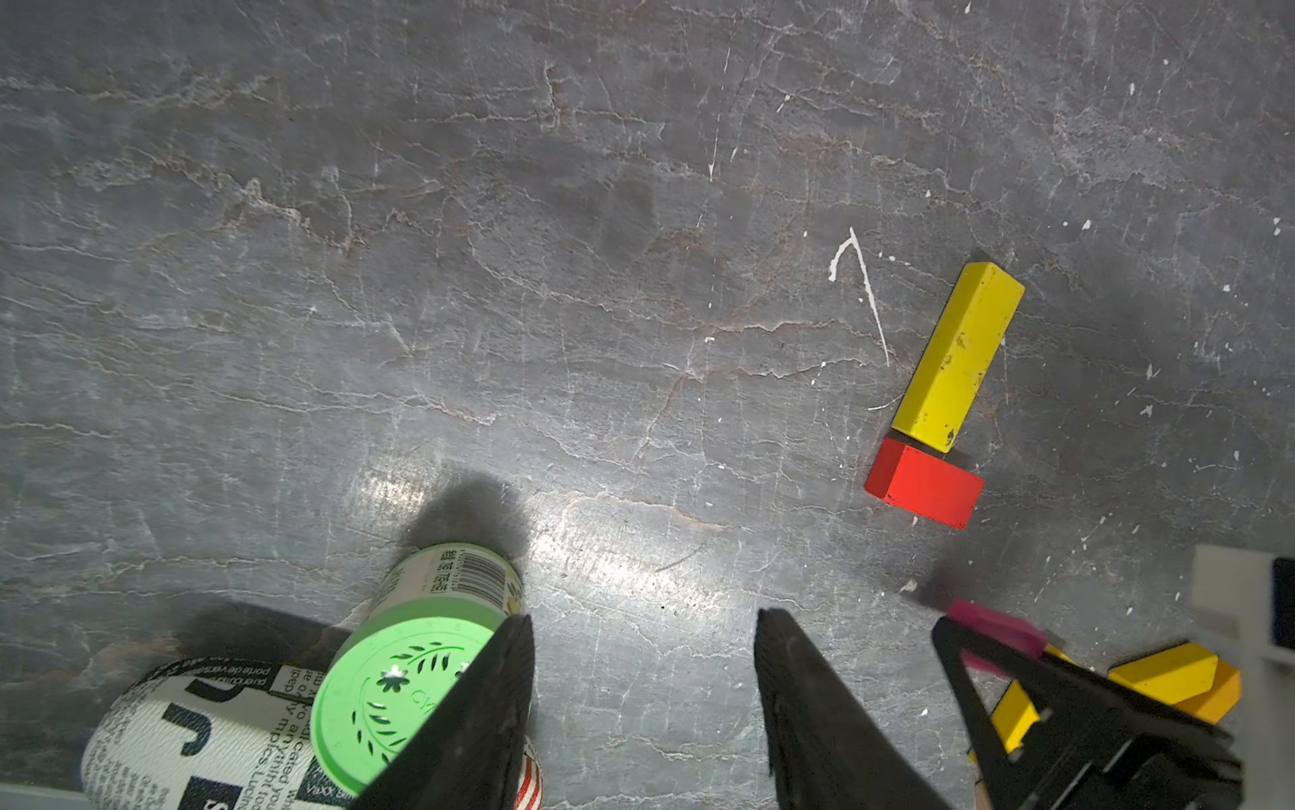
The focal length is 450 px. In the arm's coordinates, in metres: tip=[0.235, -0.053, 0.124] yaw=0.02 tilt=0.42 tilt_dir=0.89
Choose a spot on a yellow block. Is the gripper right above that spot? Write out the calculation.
Yellow block: at (978, 310)
Where the gripper would land: (577, 472)
Offset right in the image ~ 0.197 m
Offset up in the image ~ 0.066 m
Image right, in the arm's axes = (cos(yaw), sin(yaw)) = (cos(0.02), sin(0.02)) = (1.000, 0.020)
Image up, in the arm's axes = (-sin(yaw), cos(yaw)) = (-0.020, 1.000)
Move = offset right * image right + offset up * image up = 0.197 * (1.000, 0.020) + 0.066 * (-0.020, 1.000) = (0.196, 0.070) m
Target = tip + move = (0.235, -0.053) + (0.196, 0.070) = (0.431, 0.017) m
Length of the move = sqrt(0.196**2 + 0.070**2) = 0.208 m
Lined up (within 0.02 m)? 0.208 >= 0.02, so no
